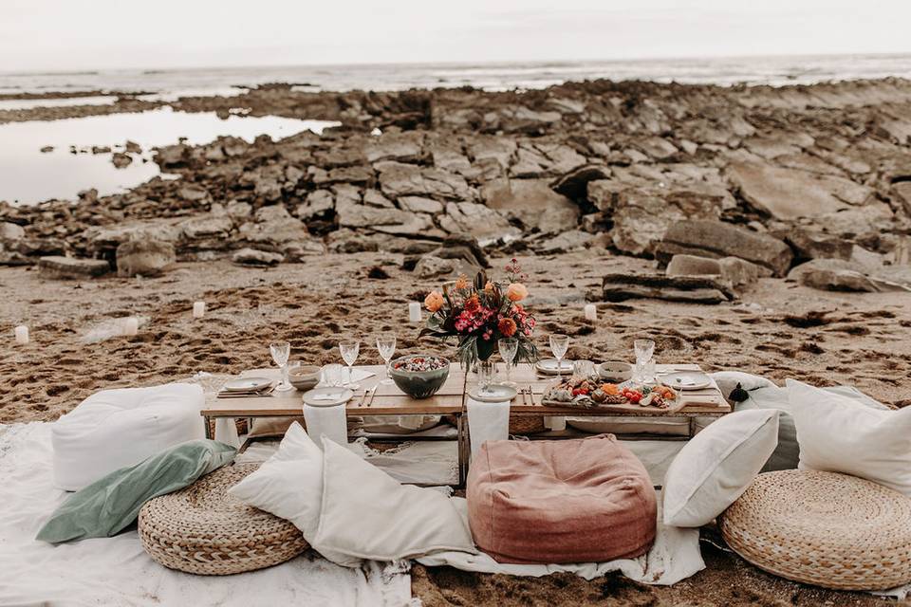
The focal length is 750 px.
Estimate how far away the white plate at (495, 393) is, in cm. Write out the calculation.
Edge pixels: (468, 394), (517, 392)
Real span ~ 27.3 cm
Span in pixels = sqrt((517 - 468)**2 + (394 - 392)**2) = 49 px
Distance = focal length * real span / span in pixels = 750 * 27.3 / 49 = 417.9 cm
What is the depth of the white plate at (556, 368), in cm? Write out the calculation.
Edge pixels: (535, 367), (573, 367)
Real span ~ 24.1 cm
Span in pixels = 573 - 535 = 38 px
Distance = focal length * real span / span in pixels = 750 * 24.1 / 38 = 475.7 cm
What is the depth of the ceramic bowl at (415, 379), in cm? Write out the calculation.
Edge pixels: (388, 372), (449, 372)
Real span ~ 34.6 cm
Span in pixels = 449 - 388 = 61 px
Distance = focal length * real span / span in pixels = 750 * 34.6 / 61 = 425.4 cm
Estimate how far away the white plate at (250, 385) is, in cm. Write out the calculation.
Edge pixels: (224, 385), (272, 382)
Real span ~ 29.4 cm
Span in pixels = sqrt((272 - 224)**2 + (385 - 382)**2) = 48 px
Distance = focal length * real span / span in pixels = 750 * 29.4 / 48 = 459.4 cm
